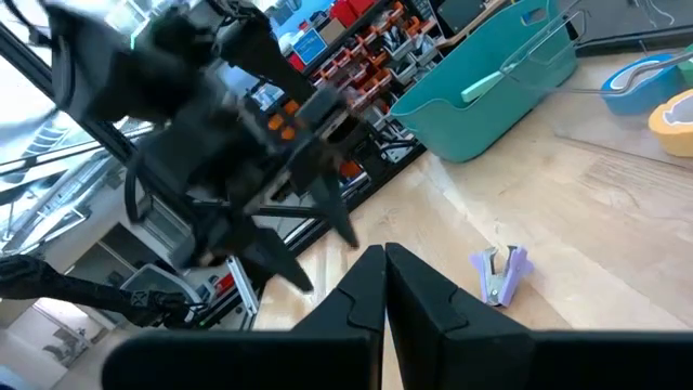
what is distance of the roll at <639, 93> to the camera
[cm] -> 35.0
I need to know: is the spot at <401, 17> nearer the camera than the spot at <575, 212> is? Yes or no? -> no
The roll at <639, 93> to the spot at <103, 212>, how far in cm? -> 529.2
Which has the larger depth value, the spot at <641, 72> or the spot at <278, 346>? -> spot at <641, 72>
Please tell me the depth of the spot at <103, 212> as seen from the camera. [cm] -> 440.1
